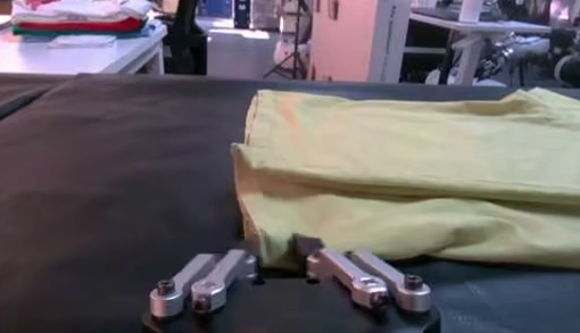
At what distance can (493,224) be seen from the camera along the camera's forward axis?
26.0 cm

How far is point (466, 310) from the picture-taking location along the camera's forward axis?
210 mm

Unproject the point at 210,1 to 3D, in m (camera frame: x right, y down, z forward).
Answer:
(-1.530, -3.181, 7.019)

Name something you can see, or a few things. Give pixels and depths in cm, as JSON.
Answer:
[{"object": "shirt", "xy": [433, 180], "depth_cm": 29.6}]

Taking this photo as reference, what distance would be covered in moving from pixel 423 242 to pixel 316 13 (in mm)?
1629

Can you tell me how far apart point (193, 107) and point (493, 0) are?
2699 mm

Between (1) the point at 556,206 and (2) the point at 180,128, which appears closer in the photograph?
(1) the point at 556,206

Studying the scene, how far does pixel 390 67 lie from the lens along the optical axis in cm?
123.5

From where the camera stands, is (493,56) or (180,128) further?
(493,56)

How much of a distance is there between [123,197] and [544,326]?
274 mm

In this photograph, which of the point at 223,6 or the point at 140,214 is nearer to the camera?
the point at 140,214

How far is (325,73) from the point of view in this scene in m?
1.657

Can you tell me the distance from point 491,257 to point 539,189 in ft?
0.308

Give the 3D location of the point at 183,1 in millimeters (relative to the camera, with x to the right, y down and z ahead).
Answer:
(-477, -737, 1617)

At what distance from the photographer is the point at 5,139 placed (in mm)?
340

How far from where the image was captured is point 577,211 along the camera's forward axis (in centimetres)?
30.1

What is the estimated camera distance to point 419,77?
12.497 ft

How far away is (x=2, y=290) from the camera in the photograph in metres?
0.190
